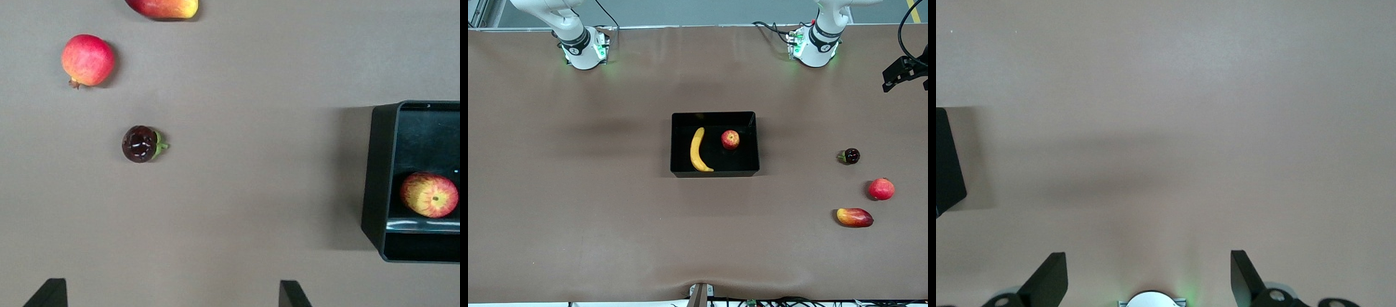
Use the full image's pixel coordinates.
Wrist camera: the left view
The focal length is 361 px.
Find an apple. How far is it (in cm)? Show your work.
Pixel: (429, 195)
Endpoints: (419, 214), (439, 175)
Size in pixels = sqrt((439 - 419)**2 + (214 - 175)**2) = 44 px
Actual size ~ 6.8 cm
Distance = focal length * actual size / size in pixels = 361 * 6.8 / 44 = 55.8 cm
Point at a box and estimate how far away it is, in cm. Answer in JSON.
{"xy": [374, 178], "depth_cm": 58.1}
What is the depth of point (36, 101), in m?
0.628
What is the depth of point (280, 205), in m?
0.638
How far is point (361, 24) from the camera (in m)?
0.579
